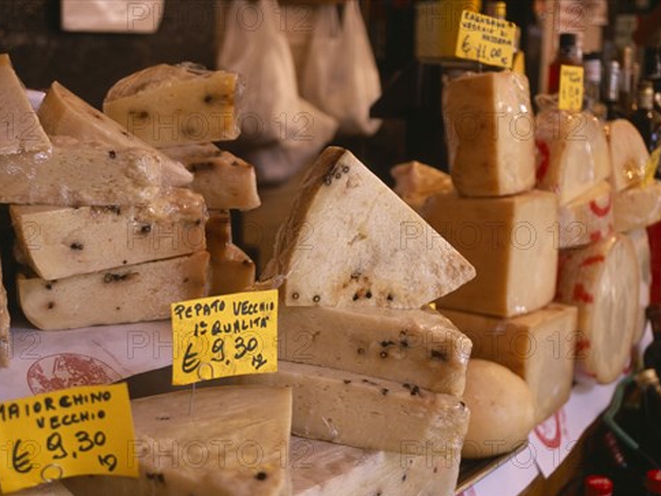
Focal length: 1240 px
Which sits closer to the camera, the cheese triangle located at (x=359, y=243) or the price tag holder located at (x=62, y=436), in this frame?
Answer: the price tag holder
Give the 3D distance separating the pale yellow cheese located at (x=500, y=249) and the price tag holder located at (x=62, y=436). Measure in cm. Round it.
Answer: 64 centimetres
Tell me if the point at (x=336, y=416) is farther away than the pale yellow cheese located at (x=500, y=249).
Answer: no
